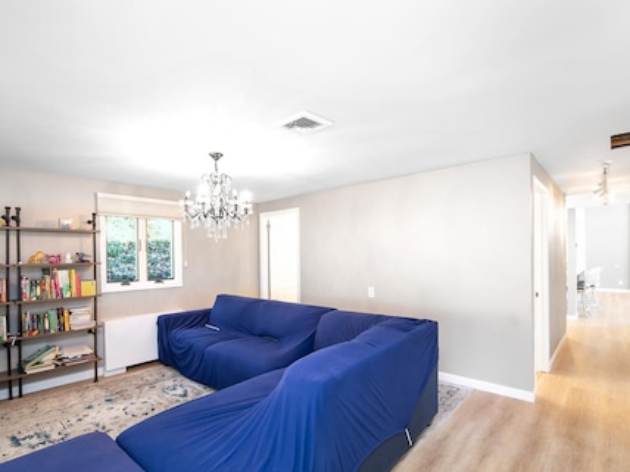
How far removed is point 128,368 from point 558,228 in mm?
6267

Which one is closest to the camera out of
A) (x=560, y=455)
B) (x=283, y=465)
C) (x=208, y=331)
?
(x=283, y=465)

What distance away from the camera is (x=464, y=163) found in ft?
12.5

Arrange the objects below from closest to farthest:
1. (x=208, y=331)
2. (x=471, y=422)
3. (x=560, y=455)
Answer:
(x=560, y=455) < (x=471, y=422) < (x=208, y=331)

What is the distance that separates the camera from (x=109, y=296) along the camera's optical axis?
4007 mm

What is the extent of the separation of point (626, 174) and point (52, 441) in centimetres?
681

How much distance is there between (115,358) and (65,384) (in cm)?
56

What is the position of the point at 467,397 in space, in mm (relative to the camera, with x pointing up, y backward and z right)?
(-1643, -3342, 1504)

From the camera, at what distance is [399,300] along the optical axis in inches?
165

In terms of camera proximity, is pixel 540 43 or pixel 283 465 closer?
pixel 283 465

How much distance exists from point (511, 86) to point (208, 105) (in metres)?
1.84

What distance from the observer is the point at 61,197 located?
3716 mm

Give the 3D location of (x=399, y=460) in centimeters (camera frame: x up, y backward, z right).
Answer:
(-157, -224, 57)

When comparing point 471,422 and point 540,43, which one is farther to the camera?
point 471,422

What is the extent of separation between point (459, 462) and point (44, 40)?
11.1ft

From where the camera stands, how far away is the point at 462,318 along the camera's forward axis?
3.72 m

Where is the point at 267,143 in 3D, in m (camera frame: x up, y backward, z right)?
(0.78, -2.94, -0.43)

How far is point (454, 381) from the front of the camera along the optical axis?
372 centimetres

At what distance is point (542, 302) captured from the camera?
4.07 m

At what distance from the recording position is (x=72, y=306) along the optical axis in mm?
3710

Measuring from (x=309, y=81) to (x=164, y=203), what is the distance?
3.39 m

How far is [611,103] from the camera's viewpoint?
2.46 metres

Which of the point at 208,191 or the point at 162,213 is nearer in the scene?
the point at 208,191
